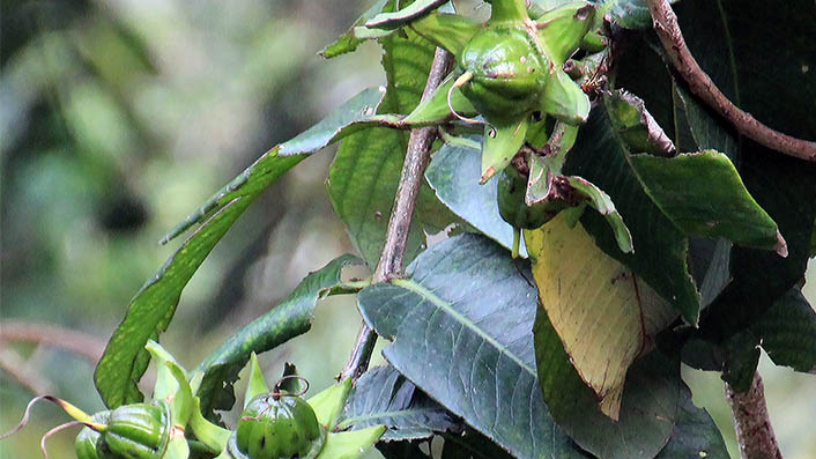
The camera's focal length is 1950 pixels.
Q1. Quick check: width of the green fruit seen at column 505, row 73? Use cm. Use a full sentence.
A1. The span of the green fruit seen at column 505, row 73 from edge to edge is 2.5 centimetres.

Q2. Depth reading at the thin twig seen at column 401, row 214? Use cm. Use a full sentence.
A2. Measured from the camera, the thin twig seen at column 401, row 214 is 60.9 centimetres away.

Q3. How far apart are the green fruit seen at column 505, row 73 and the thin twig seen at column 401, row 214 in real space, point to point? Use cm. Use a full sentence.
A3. The distance separating the green fruit seen at column 505, row 73 and the thin twig seen at column 401, row 214 is roughly 12.4 centimetres.

